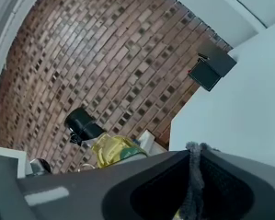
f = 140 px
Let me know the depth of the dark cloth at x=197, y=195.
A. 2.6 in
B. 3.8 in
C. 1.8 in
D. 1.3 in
B
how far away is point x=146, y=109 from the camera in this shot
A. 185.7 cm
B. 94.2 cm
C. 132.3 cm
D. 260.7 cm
B
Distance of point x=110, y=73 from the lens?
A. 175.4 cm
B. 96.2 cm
B
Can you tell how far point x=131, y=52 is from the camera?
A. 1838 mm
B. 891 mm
B
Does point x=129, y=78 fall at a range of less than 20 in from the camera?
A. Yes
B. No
B
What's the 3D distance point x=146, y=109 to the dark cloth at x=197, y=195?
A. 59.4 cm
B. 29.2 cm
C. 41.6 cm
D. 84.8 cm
D
